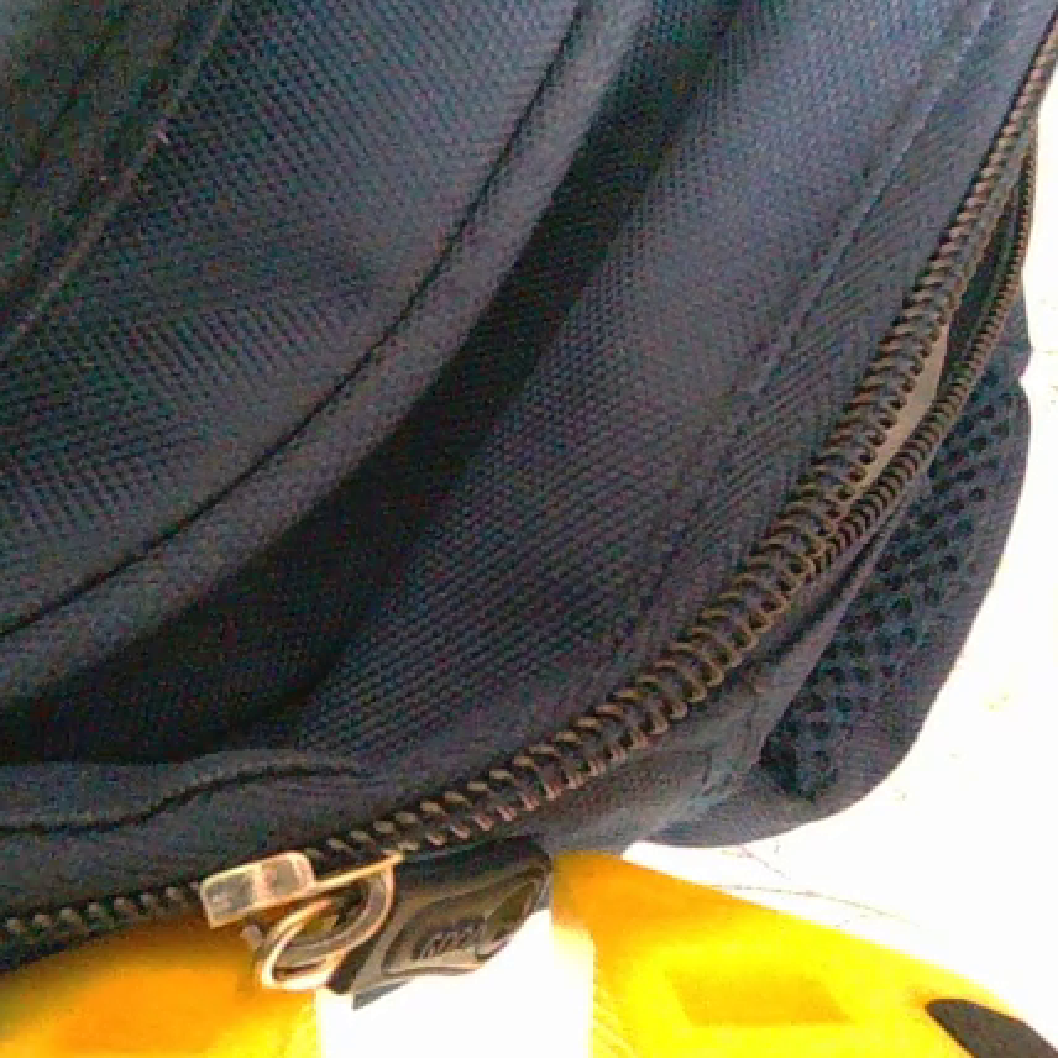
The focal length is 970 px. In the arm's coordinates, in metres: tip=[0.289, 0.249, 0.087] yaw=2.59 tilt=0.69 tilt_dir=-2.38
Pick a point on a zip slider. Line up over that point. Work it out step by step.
Zip slider: at (436, 918)
Where the gripper would land: (454, 900)
Offset right in the picture ≈ -0.004 m
Offset up in the picture ≈ 0.000 m
Picture right, in the arm's axes = (cos(yaw), sin(yaw)) = (cos(2.59), sin(2.59)) = (-0.852, 0.524)
Picture up, in the arm's axes = (-sin(yaw), cos(yaw)) = (-0.524, -0.852)
Move = offset right × picture right + offset up × picture up = -0.004 × (-0.852, 0.524) + 0.000 × (-0.524, -0.852) = (0.003, -0.002) m
Goal = tip + move = (0.289, 0.249) + (0.003, -0.002) = (0.292, 0.247) m
Length of the move = √(0.003² + (-0.002)²) = 0.004 m
Lined up to begin with (within 0.02 m)? 0.004 < 0.02, so yes
